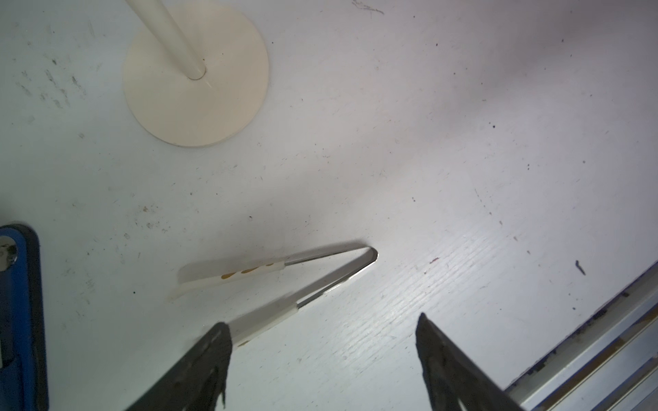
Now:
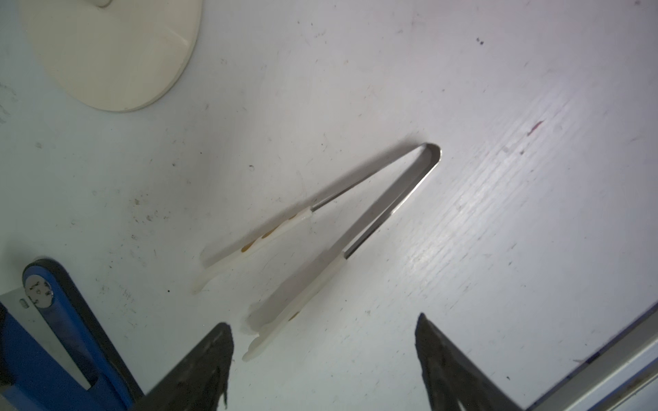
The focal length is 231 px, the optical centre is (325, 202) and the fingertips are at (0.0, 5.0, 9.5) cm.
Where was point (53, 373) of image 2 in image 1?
out of view
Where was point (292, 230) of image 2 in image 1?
[265, 274]
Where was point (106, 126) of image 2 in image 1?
[150, 147]
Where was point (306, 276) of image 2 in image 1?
[261, 315]
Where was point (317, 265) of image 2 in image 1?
[273, 308]
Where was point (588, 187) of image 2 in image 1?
[458, 308]
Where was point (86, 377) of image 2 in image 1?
[3, 356]
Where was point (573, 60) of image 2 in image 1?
[459, 230]
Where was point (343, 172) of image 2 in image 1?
[314, 245]
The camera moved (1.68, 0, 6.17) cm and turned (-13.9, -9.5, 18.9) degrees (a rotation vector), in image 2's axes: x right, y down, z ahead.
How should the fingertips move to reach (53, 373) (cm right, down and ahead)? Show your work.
Match in image 1: out of view, so can't triangulate
Estimated depth ≈ 17.0 cm
Right of the camera ≈ -20.1 cm
Down from the camera ≈ 11.9 cm
From the fingertips = (right, down, depth) - fingertips = (-20.1, 11.9, 17.0) - (0.0, 5.0, 9.5) = (-20.1, 6.9, 7.5) cm
If I closed now, would that point be between the fingertips? no
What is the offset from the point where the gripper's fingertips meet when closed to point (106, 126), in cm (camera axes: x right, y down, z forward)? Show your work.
Match in image 1: (150, 147)
Lens distortion: small
With the camera's turn undone = (150, 147) rotated by (13.9, 9.5, -18.9) degrees = (180, 147)
Disparity in x = 180 - 106 = 74 px
Pixels from centre = 180 - 325 = -145 px
Depth = (focal length × move right - pixels from centre × move ahead) / disparity = (231 × 1.68 - (-145) × 6.17) / 74 = (388.08 - (-894.65)) / 74 = 1282.73 / 74 = 17.3 cm
Right of the camera ≈ -16.5 cm
Down from the camera ≈ -5.4 cm
From the fingertips = (right, down, depth) - fingertips = (-16.5, -5.4, 17.3) - (0.0, 5.0, 9.5) = (-16.5, -10.4, 7.8) cm
If I closed now, would that point be between the fingertips? no
